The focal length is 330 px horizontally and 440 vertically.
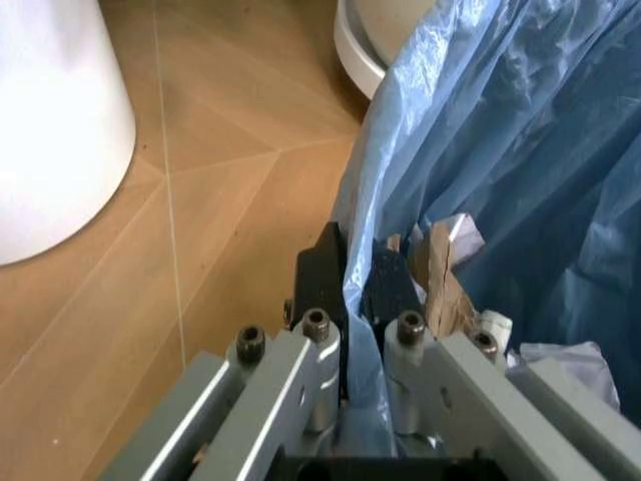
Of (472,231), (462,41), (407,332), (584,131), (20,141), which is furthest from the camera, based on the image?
(20,141)

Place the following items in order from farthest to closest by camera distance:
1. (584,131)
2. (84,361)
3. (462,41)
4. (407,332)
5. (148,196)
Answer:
(148,196)
(84,361)
(584,131)
(462,41)
(407,332)

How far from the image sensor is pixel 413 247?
0.223 m

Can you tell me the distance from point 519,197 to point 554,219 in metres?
0.024

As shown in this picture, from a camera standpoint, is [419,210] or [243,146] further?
[243,146]

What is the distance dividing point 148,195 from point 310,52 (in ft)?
1.381

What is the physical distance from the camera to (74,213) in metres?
0.474

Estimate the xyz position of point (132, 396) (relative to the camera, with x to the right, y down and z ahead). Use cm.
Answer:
(-24.8, 15.3, 42.5)

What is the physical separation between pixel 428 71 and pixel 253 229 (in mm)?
457

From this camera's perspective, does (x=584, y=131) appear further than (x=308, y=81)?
No

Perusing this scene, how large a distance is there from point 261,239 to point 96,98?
27.4cm

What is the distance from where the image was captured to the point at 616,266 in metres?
0.189

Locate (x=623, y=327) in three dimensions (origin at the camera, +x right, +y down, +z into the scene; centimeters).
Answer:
(17.8, 3.7, 19.0)

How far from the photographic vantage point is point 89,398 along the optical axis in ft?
1.367

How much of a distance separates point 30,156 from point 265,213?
312 millimetres

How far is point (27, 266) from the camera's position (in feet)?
1.546

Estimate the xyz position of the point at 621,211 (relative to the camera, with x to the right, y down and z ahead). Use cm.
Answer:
(16.7, -1.3, 17.9)

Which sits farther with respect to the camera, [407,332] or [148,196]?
[148,196]

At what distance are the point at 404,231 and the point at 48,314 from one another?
501 mm

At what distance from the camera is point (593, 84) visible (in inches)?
6.30

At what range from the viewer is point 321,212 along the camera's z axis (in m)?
0.569

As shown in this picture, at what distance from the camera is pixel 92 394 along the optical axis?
0.419 meters

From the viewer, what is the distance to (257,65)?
694 millimetres
